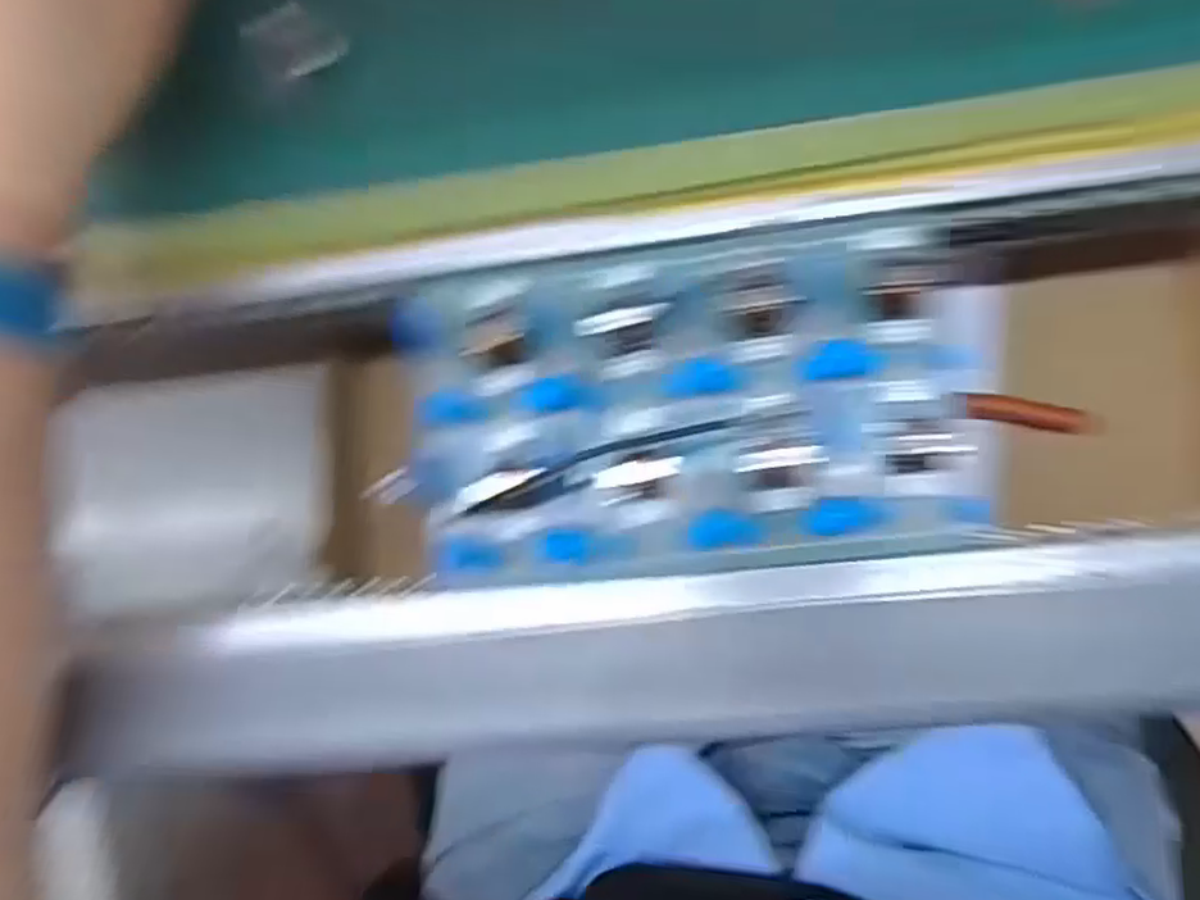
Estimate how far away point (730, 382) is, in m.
0.260
